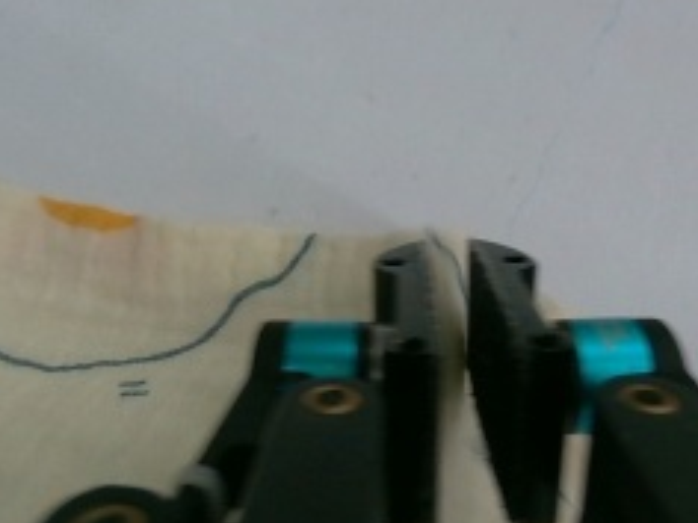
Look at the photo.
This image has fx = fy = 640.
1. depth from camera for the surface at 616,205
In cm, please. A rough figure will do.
15 centimetres
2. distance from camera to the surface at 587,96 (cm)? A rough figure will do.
16 centimetres
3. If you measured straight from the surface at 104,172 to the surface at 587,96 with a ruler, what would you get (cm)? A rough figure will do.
12 centimetres
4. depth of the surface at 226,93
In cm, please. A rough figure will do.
15 centimetres
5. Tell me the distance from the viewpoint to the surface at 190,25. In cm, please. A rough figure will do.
16 centimetres
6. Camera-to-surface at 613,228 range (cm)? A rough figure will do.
15 centimetres
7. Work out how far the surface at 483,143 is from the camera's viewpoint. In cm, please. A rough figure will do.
15 centimetres
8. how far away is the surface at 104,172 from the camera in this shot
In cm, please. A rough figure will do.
14 centimetres
